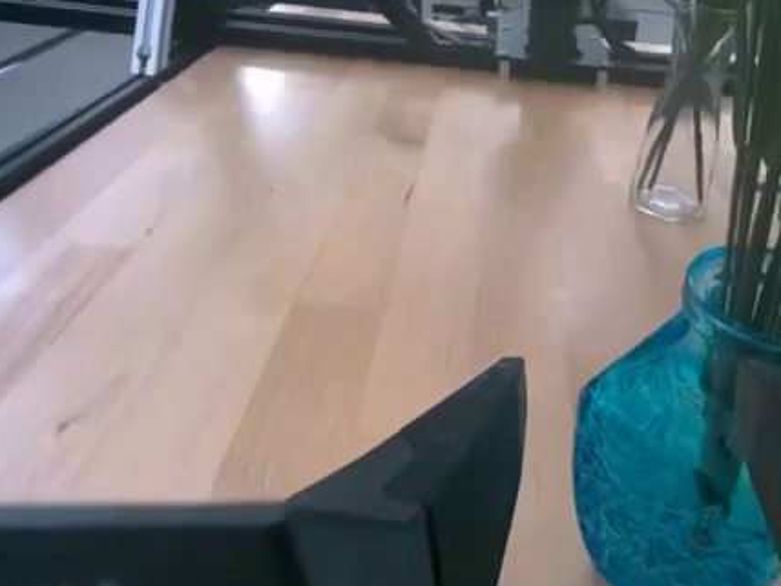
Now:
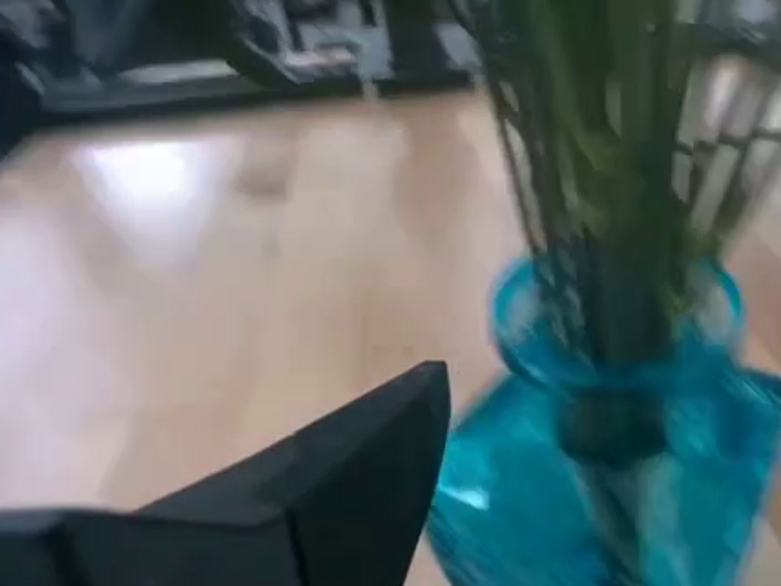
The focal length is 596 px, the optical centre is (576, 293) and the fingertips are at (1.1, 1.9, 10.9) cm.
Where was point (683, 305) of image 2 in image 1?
out of view
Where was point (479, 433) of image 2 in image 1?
[638, 358]
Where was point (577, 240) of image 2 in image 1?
[768, 248]
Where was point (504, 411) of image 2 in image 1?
[667, 343]
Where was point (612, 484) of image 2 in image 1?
[725, 424]
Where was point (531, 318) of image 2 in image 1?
[710, 288]
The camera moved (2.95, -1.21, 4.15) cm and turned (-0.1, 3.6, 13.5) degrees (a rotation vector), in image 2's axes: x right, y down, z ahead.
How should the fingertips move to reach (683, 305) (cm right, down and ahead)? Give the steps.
In image 1: out of view, so can't triangulate
Depth: about 10.3 cm
Right of the camera = (x - centre x) * depth / focal length = (683 - 576) * 10.3 / 596 = 1.8 cm
Down from the camera = (y - centre y) * depth / focal length = (305 - 293) * 10.3 / 596 = 0.2 cm
From the fingertips = (right, down, depth) - fingertips = (1.8, 0.2, 10.3) - (1.1, 1.9, 10.9) = (0.7, -1.7, -0.6) cm
Is that point where the fingertips would close? maybe
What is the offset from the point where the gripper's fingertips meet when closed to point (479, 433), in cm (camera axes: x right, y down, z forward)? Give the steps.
In image 1: (638, 358)
Lens distortion: small
Corrected for the turn = (638, 358) rotated by (0.1, -3.6, -13.5) degrees = (614, 345)
Parallax in x = 614 - 479 = 135 px
Pixels from centre = 614 - 576 = 38 px
Depth = (focal length * move right - pixels from centre * move ahead) / parallax = (596 * 2.95 - 38 * 4.15) / 135 = (1758.2 - 157.7) / 135 = 1600.5 / 135 = 11.9 cm
Right of the camera = (x - centre x) * depth / focal length = (479 - 576) * 11.9 / 596 = -1.9 cm
Down from the camera = (y - centre y) * depth / focal length = (433 - 293) * 11.9 / 596 = 2.8 cm
From the fingertips = (right, down, depth) - fingertips = (-1.9, 2.8, 11.9) - (1.1, 1.9, 10.9) = (-3.0, 0.9, 1.0) cm
Is that point where the fingertips would close? maybe
